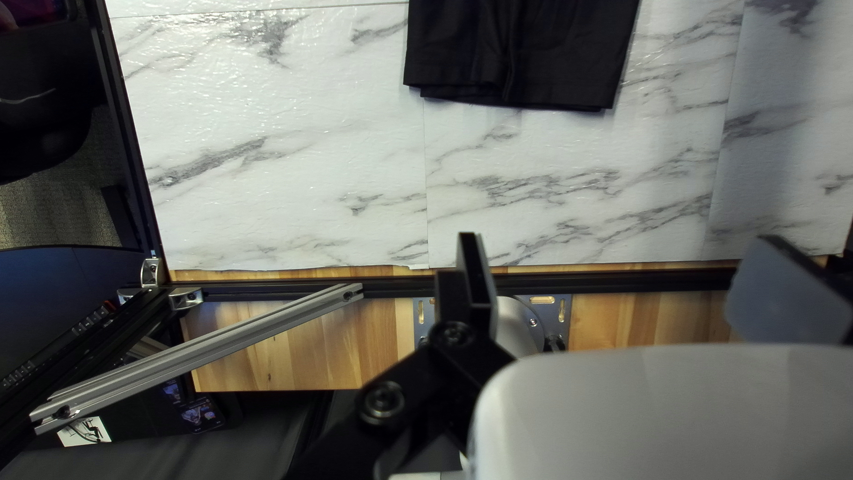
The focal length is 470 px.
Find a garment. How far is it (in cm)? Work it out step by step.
Position in the image: (499, 52)
Endpoints: (406, 55), (625, 55)
Span in pixels = 625 - 406 = 219 px
True span ≈ 20.8 cm
Depth = focal length · true span / span in pixels = 470 · 20.8 / 219 = 44.6 cm
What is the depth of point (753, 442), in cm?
6.4
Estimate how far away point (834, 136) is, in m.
0.478
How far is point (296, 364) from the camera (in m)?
0.597
